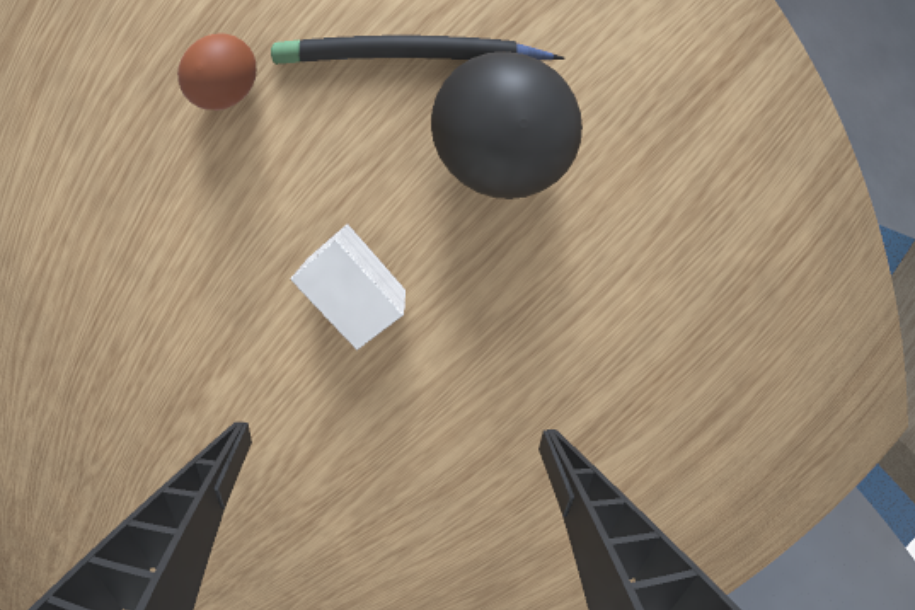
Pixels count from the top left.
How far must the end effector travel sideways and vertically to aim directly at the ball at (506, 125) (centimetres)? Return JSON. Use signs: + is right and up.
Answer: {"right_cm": 4, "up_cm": 9}
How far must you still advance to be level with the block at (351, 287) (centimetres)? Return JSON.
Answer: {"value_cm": 10}
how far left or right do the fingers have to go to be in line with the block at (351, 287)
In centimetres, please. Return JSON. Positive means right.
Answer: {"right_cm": -2}
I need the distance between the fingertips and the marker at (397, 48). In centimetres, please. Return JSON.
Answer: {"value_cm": 18}
